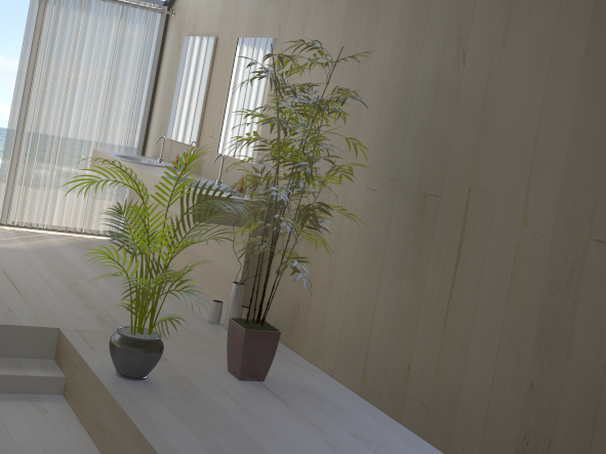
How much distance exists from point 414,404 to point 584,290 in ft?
3.78

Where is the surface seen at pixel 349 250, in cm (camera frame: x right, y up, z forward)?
(25, -12, 501)

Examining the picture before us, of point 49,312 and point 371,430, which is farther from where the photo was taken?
point 49,312

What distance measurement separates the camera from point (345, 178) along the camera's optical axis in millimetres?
5108

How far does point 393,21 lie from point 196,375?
2113 millimetres

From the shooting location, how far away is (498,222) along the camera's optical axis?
13.2 feet

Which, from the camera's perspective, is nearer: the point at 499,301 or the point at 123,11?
the point at 499,301

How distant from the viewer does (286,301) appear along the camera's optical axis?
555cm

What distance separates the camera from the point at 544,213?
12.4 feet

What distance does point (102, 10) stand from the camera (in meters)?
7.51

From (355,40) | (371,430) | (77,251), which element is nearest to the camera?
(371,430)

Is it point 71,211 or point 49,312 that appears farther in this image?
point 71,211

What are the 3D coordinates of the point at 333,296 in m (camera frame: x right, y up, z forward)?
(0.17, -0.38, 5.10)

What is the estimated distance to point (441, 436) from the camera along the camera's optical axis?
4.23 meters

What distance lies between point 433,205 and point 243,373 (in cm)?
126

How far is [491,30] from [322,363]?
81.0 inches

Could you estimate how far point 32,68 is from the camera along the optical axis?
288 inches

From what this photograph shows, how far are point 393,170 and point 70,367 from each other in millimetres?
1923

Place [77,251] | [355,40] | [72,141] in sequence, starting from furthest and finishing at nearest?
[72,141]
[77,251]
[355,40]

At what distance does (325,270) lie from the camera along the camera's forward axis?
17.0 ft

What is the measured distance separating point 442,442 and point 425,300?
0.63 m

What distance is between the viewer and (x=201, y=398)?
14.0ft

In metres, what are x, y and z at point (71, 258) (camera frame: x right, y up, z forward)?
(-1.74, -0.24, 6.77)
